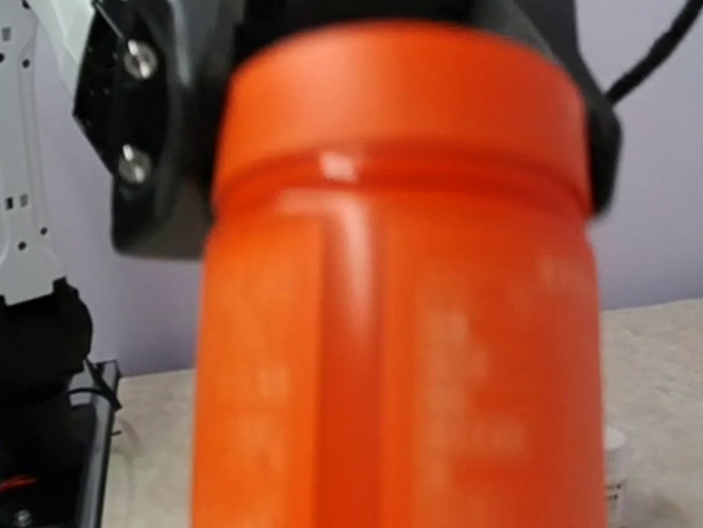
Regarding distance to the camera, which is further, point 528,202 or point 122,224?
point 122,224

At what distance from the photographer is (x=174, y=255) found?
165 millimetres

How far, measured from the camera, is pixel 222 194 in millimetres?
105

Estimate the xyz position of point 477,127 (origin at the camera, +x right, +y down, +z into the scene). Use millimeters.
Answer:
(14, -15, 91)

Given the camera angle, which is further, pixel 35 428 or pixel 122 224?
pixel 35 428

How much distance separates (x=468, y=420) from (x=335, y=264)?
21 mm

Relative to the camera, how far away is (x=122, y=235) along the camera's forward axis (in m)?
0.167

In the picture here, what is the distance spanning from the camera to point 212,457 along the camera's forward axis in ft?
0.297

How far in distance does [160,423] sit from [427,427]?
63.4 centimetres

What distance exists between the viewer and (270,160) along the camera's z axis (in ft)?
0.315

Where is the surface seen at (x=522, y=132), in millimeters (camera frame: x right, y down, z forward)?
(19, -15, 94)

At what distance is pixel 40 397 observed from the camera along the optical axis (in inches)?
22.57

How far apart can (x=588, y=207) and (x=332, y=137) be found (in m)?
0.035

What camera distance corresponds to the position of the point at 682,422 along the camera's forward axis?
62.0cm

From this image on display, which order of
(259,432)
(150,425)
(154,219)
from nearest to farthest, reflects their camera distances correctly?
1. (259,432)
2. (154,219)
3. (150,425)

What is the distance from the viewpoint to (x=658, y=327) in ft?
2.681

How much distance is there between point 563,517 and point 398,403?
2.1 centimetres

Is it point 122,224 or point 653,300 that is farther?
point 653,300

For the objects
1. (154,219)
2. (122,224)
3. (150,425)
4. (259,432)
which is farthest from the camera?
(150,425)

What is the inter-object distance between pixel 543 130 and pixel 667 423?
22.94 inches

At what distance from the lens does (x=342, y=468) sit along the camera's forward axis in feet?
0.266

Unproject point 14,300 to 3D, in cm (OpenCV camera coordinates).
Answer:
(-21.9, 2.3, 53.2)

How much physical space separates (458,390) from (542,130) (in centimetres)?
3.3
